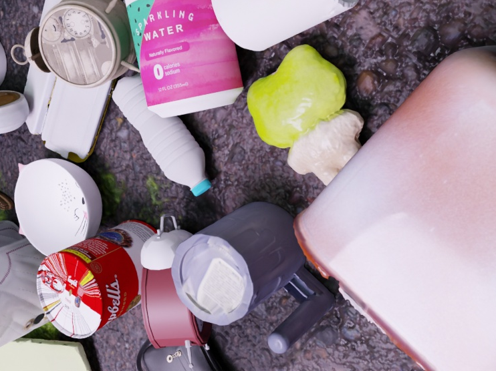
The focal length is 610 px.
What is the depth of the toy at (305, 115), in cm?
51.7
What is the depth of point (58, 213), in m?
0.674
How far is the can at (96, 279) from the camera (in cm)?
63.2
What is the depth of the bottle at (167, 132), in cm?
60.7
